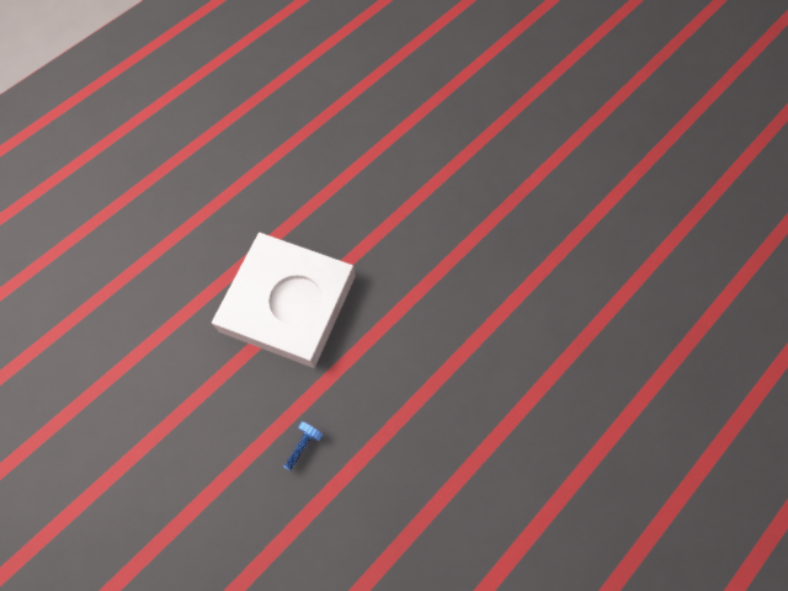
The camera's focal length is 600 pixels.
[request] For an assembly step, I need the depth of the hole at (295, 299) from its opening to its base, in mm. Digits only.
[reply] 6
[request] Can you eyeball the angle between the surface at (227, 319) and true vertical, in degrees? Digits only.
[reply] 89
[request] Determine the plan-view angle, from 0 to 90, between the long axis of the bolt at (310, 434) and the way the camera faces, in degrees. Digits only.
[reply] 31
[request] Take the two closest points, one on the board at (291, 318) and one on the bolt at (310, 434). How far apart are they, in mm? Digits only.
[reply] 34
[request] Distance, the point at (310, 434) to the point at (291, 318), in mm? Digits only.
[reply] 72
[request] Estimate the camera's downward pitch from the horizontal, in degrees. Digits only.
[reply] 68
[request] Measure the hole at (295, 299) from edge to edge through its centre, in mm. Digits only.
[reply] 33
